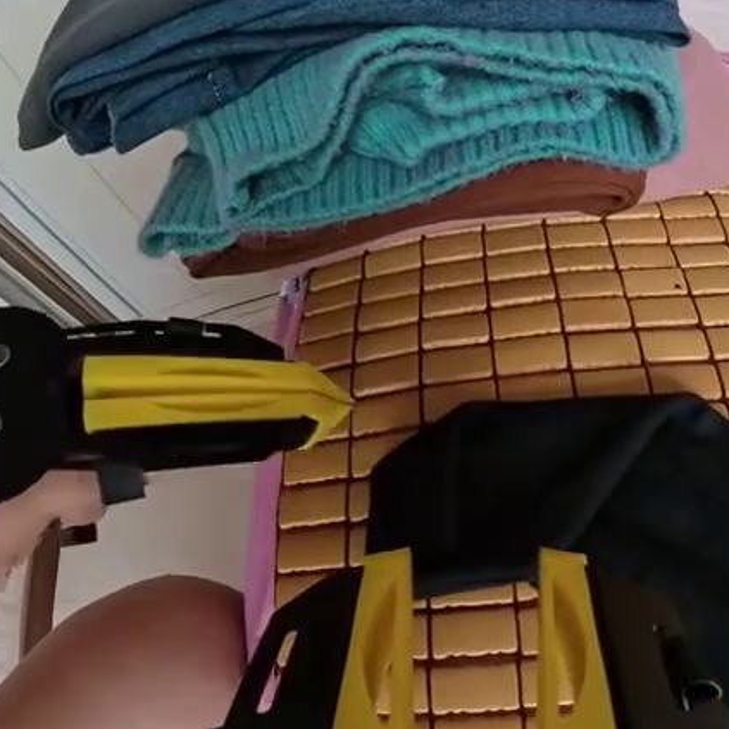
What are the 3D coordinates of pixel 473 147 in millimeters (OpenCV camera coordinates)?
(51, -121, 259)

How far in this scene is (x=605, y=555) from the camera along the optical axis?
21.7 cm

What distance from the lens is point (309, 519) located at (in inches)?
11.83

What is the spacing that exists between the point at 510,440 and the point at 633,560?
100 mm

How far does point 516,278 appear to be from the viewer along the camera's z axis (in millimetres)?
360

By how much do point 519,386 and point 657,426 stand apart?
0.091 m

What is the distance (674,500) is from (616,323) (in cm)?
13.4

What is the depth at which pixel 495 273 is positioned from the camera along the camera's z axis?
0.366 meters

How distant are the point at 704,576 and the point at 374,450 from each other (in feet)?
0.697

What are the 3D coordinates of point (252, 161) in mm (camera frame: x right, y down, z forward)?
(-62, -111, 263)

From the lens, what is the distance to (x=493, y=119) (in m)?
0.244

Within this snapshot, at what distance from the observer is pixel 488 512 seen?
255mm

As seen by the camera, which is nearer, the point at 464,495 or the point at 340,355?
the point at 464,495

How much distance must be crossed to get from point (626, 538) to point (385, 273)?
273 millimetres

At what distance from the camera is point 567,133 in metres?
0.240

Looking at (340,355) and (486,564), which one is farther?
(340,355)

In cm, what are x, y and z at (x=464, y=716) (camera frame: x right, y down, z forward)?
(4.6, 17.8, 20.0)

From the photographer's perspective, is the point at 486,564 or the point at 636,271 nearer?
the point at 486,564

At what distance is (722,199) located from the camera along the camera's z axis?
35.0cm

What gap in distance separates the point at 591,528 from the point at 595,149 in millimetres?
205

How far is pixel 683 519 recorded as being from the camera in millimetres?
213
